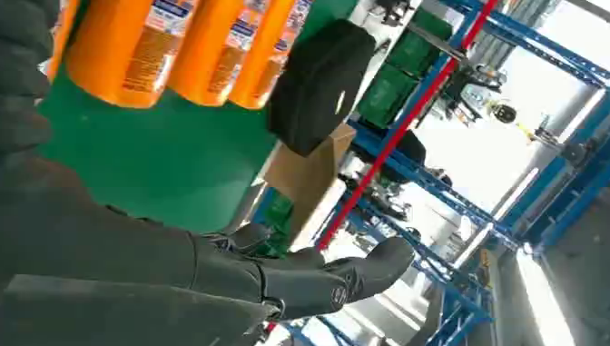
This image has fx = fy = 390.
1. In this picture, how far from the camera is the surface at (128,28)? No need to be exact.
33 cm
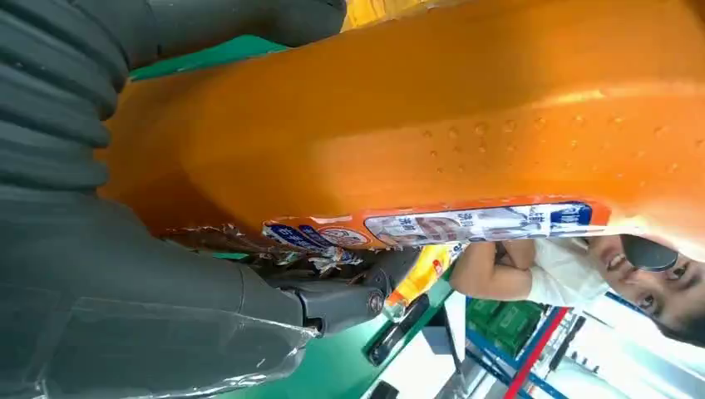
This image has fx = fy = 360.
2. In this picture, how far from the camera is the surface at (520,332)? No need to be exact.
261 cm
